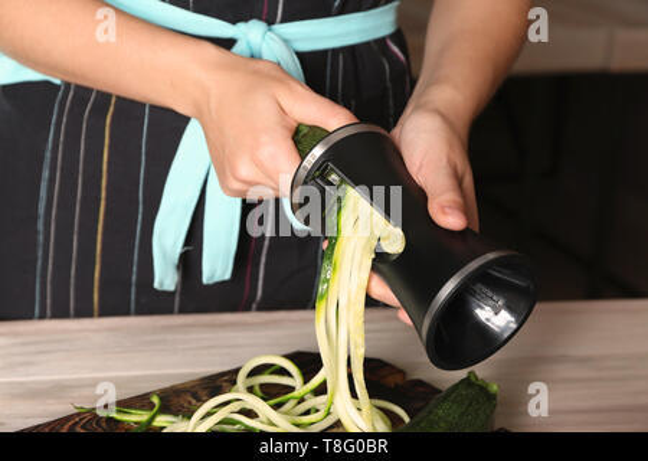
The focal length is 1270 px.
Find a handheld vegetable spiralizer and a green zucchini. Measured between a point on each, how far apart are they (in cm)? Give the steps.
Handheld vegetable spiralizer: pixel (432, 255), depth ≈ 64.4 cm
Green zucchini: pixel (458, 408), depth ≈ 71.1 cm
Gap in the image plane ≈ 8.9 cm
Depth gap = 71.1 - 64.4 = 6.7 cm
Total distance = sqrt(gap in the image plane^2 + depth gap^2) = sqrt(8.9^2 + 6.7^2) = 11.1 cm
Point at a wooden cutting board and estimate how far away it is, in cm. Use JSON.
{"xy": [223, 381], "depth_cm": 78.2}
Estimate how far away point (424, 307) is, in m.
0.643
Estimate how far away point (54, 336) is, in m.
0.839
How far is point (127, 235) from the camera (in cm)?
88.6
